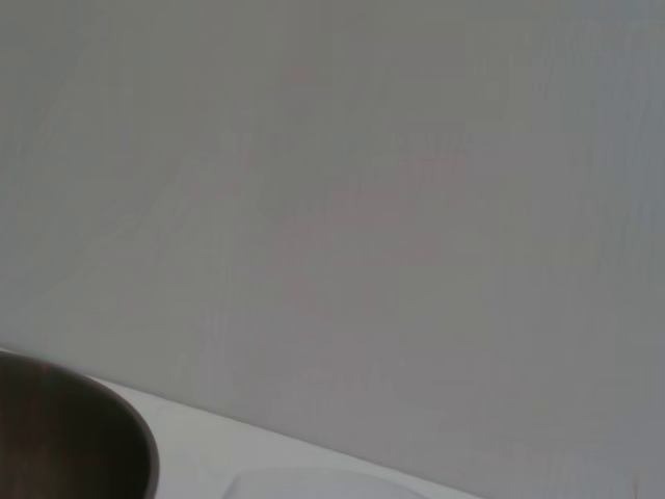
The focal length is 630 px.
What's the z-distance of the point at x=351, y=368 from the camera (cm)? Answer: approx. 40.6 centimeters
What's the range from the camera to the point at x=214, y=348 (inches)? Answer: approx. 17.5 inches
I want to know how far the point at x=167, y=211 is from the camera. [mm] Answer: approx. 438 millimeters
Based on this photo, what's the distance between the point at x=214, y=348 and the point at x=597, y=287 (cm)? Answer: approx. 25.4 centimeters
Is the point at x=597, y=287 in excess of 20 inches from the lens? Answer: nope
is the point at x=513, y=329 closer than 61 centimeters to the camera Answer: yep
